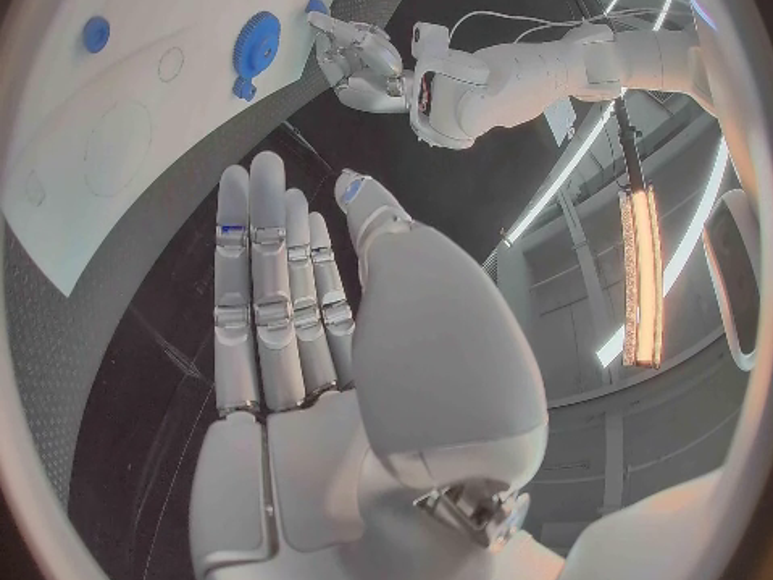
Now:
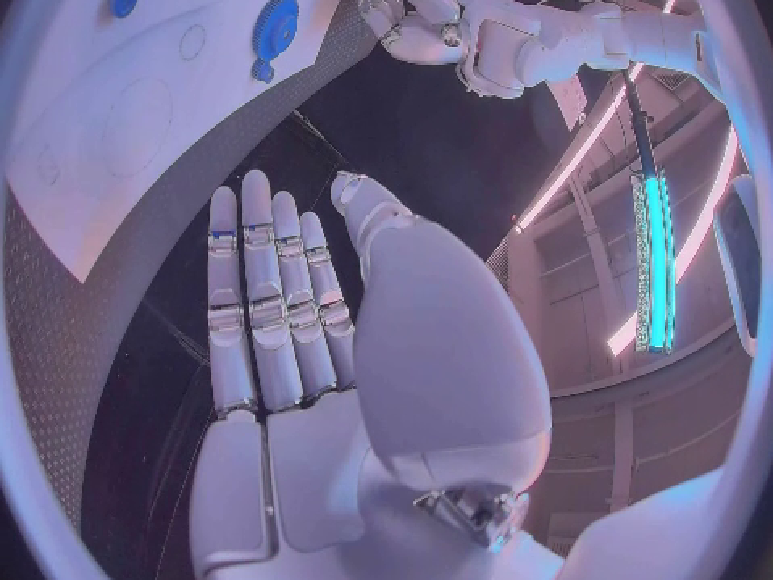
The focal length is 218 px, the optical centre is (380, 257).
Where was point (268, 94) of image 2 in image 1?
[251, 110]
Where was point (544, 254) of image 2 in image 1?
[533, 266]
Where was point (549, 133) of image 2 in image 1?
[538, 147]
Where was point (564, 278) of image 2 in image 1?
[553, 290]
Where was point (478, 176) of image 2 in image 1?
[466, 191]
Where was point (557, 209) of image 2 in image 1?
[546, 222]
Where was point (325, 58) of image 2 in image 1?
[309, 75]
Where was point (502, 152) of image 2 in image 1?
[490, 167]
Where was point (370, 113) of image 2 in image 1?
[359, 127]
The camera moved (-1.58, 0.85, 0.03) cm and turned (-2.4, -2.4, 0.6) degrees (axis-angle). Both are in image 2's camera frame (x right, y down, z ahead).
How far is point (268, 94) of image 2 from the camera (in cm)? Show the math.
Same point in image 1: (251, 110)
Lens distortion: too large to triangulate
Estimated depth ≈ 25.2 cm
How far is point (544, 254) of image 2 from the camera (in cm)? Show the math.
Same point in image 1: (533, 266)
Lens distortion: too large to triangulate
Estimated depth ≈ 257.8 cm
